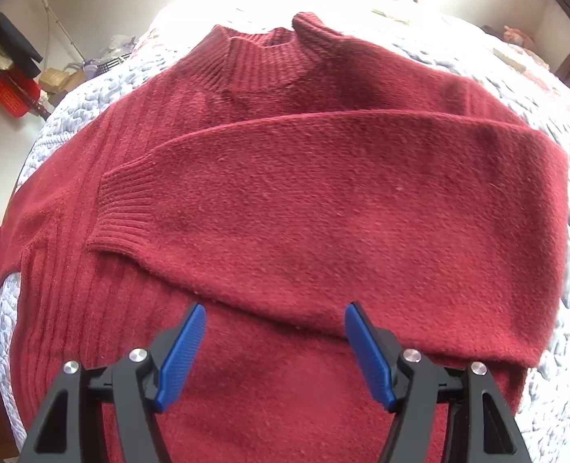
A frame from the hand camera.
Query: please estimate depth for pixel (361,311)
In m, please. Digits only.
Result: 0.103
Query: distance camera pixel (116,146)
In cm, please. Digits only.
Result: 24.3
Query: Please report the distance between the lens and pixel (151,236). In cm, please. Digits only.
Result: 20.9
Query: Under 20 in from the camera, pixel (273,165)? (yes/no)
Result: yes
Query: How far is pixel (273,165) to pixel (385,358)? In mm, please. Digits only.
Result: 164
